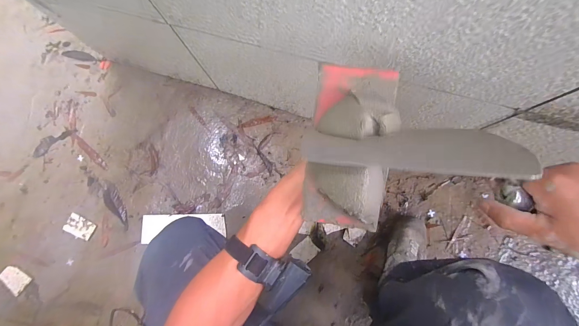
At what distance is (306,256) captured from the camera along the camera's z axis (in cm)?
69.5

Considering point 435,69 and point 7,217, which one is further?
point 7,217

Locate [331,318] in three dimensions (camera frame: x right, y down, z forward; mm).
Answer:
(112, 412, 684)

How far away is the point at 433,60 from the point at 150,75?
0.76 m

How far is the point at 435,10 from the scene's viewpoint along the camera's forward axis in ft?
0.89

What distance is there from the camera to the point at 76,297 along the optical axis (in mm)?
729

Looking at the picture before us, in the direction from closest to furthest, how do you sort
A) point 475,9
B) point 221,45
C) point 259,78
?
point 475,9 < point 221,45 < point 259,78

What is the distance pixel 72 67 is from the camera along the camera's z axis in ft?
2.76

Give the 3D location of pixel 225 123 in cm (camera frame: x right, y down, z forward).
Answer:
(-18.6, -11.4, 75.0)

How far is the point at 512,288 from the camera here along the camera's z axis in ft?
0.80

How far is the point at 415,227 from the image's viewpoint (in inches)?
26.29

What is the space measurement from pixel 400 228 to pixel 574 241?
18.02 inches

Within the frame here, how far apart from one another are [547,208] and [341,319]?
59.0 centimetres

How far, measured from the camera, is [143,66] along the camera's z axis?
2.426 feet

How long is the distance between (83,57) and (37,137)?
296mm

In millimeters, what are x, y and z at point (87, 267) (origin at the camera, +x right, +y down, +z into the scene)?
(-581, 299, 741)

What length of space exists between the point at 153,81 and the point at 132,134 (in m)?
0.17

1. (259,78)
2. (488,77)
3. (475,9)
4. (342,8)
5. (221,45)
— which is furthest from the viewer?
(259,78)

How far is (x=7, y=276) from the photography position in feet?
2.34

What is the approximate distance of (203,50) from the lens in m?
0.53

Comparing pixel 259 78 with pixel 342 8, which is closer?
pixel 342 8

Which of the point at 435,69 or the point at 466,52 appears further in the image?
the point at 435,69

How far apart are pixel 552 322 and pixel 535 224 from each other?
84mm
